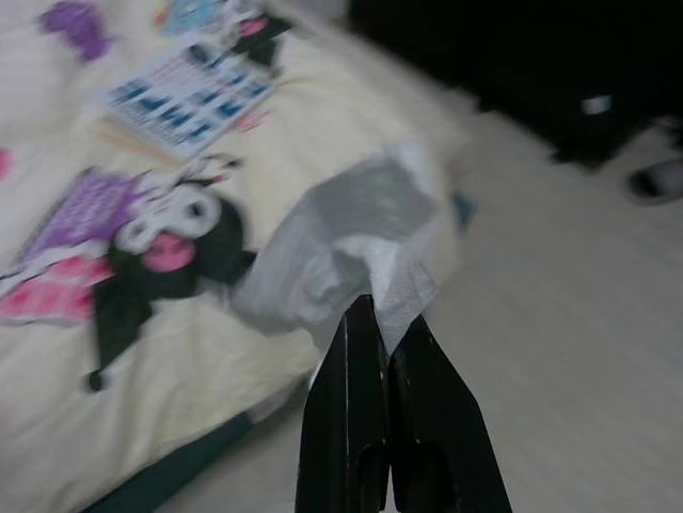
Measured from the camera, the spot at pixel (104, 114) is 56.2 centimetres away.
The distance from the camera to the spot at pixel (461, 422) comes out to 6.9 centimetres.
In the real scene, the spot at pixel (631, 394) and the spot at pixel (461, 422) are separated by 95.2 centimetres, point to point.
The distance from the camera to the spot at pixel (631, 394) is 81.9 centimetres.
Measured in 3D, the distance from the spot at pixel (522, 312) to the spot at pixel (655, 297) is 30.0 centimetres.
The camera is separated from the spot at pixel (522, 312) by 87.4 centimetres.
The picture puts the spot at pixel (634, 451) at a depth of 79.1 centimetres.
